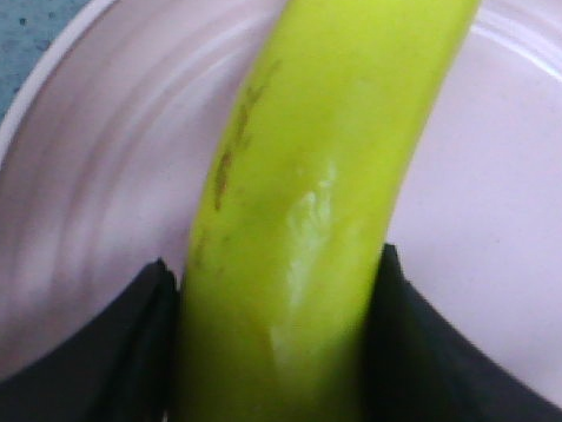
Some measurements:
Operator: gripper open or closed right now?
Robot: open, fingers apart
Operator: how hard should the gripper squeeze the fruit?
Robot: gently, so it doesn't bruise
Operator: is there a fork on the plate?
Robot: no, no fork visible
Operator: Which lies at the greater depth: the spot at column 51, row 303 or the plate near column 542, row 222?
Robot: From the camera's viewpoint, the farther of the spot at column 51, row 303 and the plate near column 542, row 222 is the plate near column 542, row 222.
